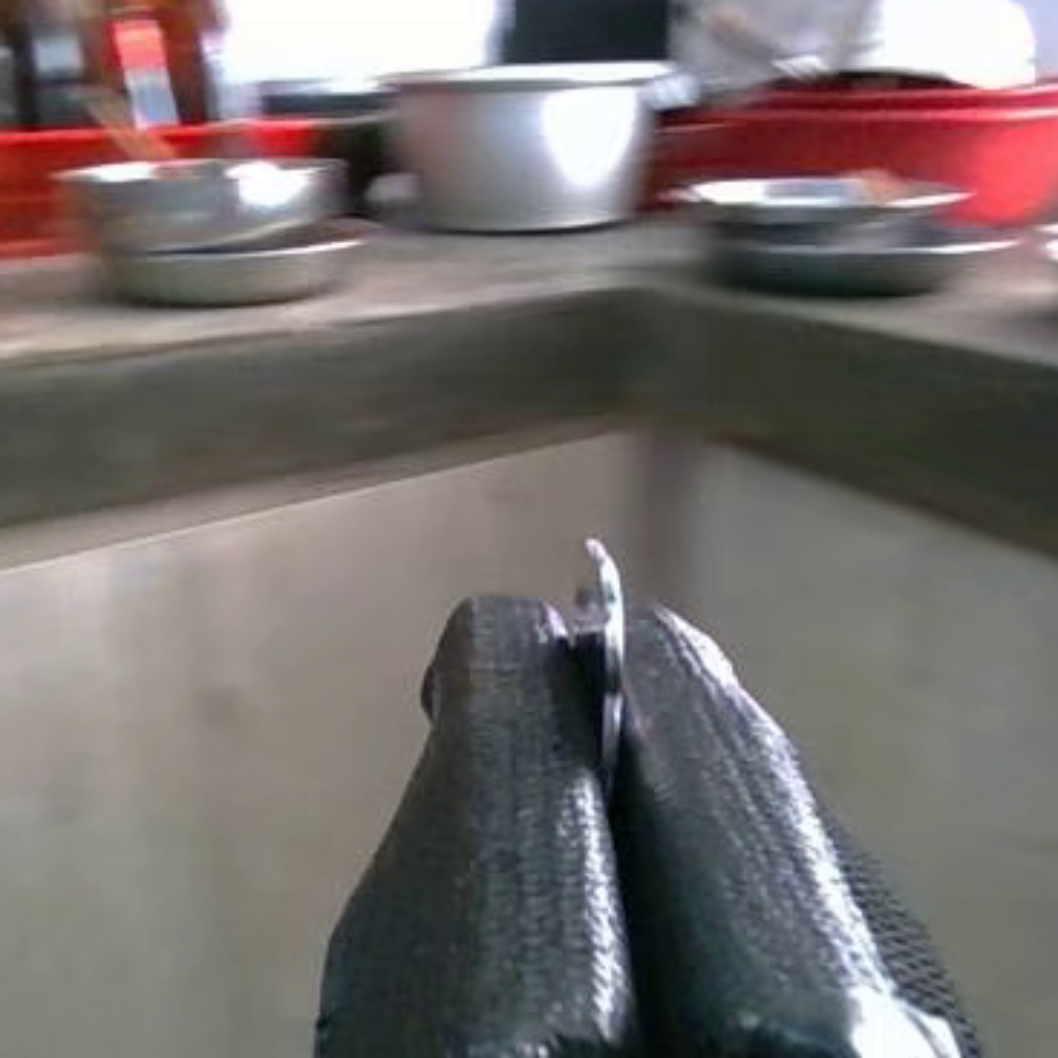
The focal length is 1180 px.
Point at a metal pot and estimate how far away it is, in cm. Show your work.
Location: (517, 148)
Edge pixels: (399, 147), (647, 147)
Apparent size = 647 − 399 = 248 px
Actual size ≈ 19.3 cm
Distance from the camera = focal length × actual size ÷ apparent size = 1180 × 19.3 ÷ 248 = 91.8 cm
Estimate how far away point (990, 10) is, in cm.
88.8
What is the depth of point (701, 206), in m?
0.677
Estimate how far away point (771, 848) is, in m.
0.066
